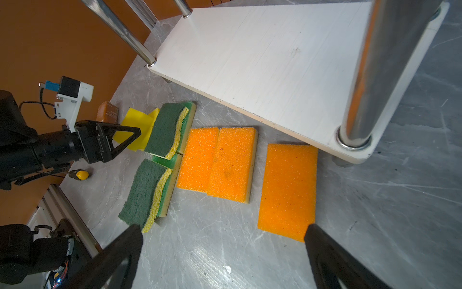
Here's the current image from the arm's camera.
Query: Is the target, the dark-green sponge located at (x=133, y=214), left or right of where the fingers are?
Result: left
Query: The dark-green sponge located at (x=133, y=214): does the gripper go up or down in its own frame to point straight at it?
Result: down
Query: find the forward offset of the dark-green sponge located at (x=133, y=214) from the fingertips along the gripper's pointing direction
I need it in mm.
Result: approx. 144mm
